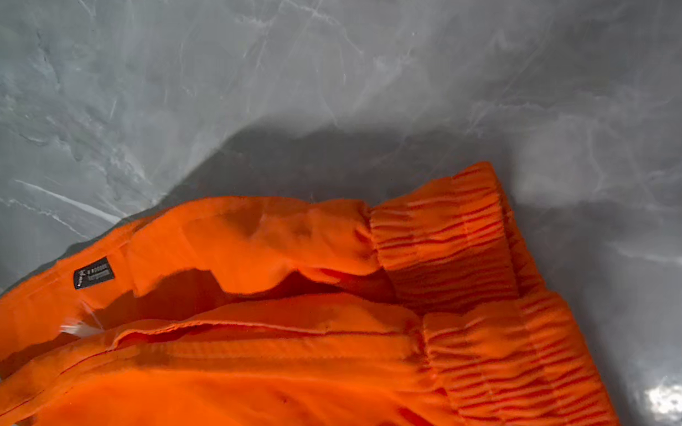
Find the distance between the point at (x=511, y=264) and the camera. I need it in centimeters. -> 12.1 centimeters
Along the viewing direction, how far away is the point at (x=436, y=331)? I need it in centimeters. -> 11.9 centimeters
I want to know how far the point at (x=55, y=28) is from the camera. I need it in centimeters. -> 27.7 centimeters
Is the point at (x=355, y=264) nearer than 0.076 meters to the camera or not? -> no
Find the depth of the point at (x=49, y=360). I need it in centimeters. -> 31.9 centimeters
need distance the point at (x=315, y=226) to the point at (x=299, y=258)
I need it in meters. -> 0.015 meters
